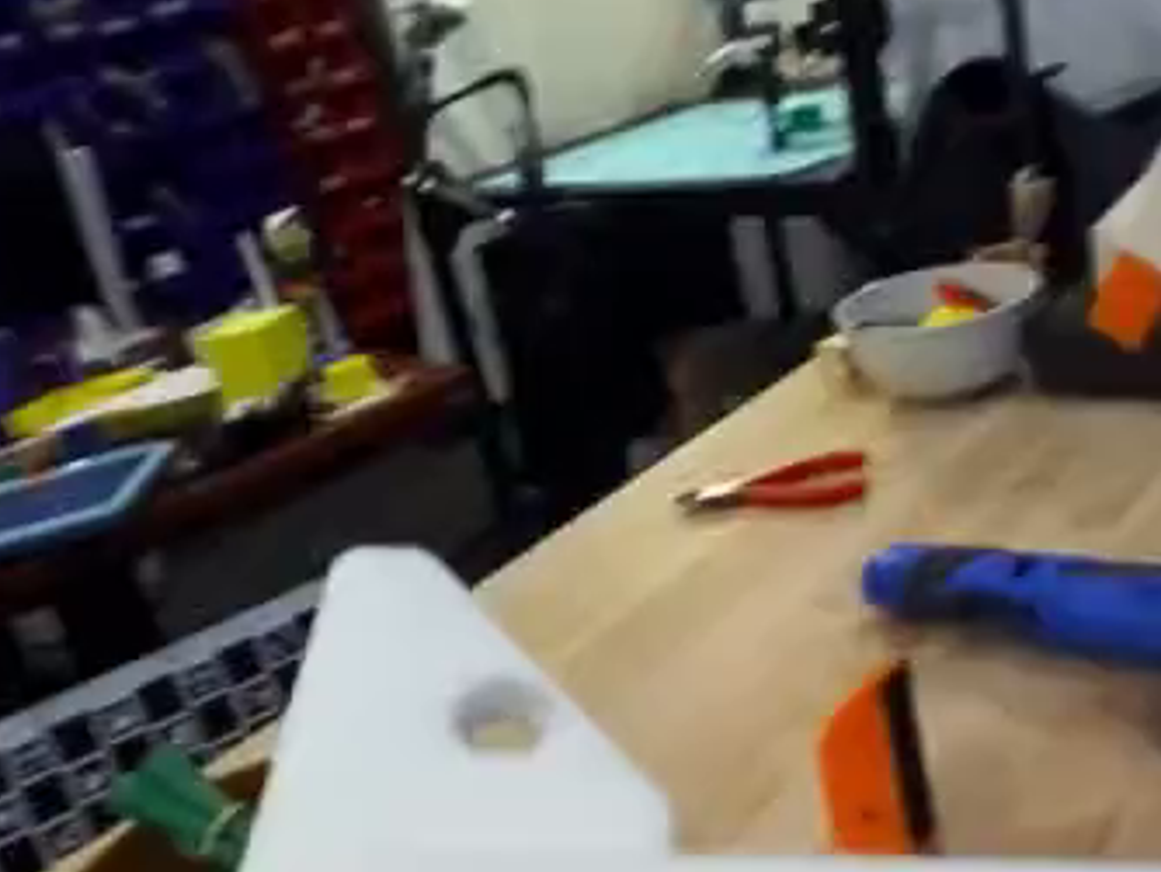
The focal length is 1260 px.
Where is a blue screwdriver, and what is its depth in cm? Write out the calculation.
Position in the image: (1075, 609)
Edge pixels: (1066, 653), (1076, 556)
Span in pixels = sqrt((1076 - 1066)^2 + (653 - 556)^2) = 98 px
Real span ≈ 4.5 cm
Distance = focal length * real span / span in pixels = 1260 * 4.5 / 98 = 57.9 cm
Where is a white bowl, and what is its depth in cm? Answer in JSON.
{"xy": [929, 324], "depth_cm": 93.5}
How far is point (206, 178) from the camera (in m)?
3.778
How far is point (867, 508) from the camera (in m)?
0.809
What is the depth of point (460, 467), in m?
3.954
